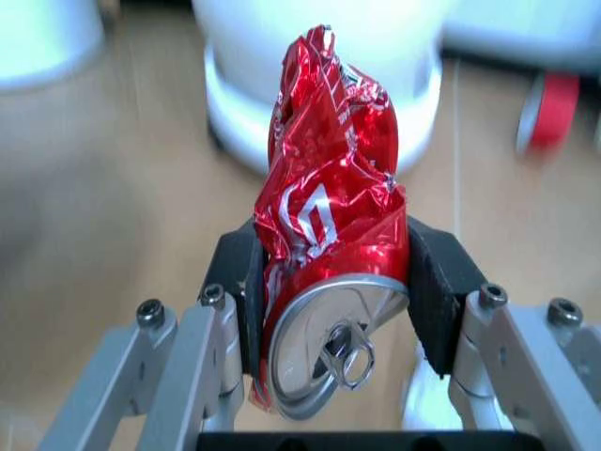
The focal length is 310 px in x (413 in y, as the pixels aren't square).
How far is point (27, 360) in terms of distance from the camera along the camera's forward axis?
35.5cm

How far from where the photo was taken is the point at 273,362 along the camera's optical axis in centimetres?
11.2

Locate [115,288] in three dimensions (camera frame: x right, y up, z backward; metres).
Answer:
(-0.254, -0.063, -0.419)

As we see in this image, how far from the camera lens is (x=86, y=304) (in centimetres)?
40.3

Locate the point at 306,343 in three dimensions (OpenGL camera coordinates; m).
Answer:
(0.003, -0.033, -0.114)

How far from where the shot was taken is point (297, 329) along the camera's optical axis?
0.111 metres

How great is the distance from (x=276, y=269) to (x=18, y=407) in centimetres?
38.7

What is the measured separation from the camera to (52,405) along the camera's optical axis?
32.9 cm

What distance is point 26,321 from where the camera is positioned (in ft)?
1.259

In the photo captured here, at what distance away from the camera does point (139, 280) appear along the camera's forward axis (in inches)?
16.85

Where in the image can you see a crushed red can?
(329, 244)

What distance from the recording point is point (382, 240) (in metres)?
0.112
